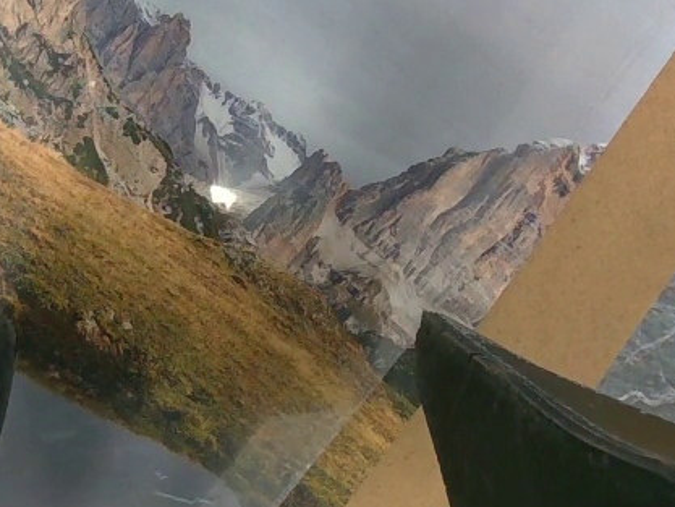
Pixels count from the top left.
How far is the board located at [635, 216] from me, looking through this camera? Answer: The board located at [635, 216] lies at roughly 18.4 centimeters from the camera.
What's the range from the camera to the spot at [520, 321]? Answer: The spot at [520, 321] has a depth from the camera of 18.0 centimeters.
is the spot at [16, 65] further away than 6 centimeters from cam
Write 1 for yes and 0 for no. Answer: 1
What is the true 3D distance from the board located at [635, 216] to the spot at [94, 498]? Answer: As the crow flies, the board located at [635, 216] to the spot at [94, 498] is 14.6 centimeters.
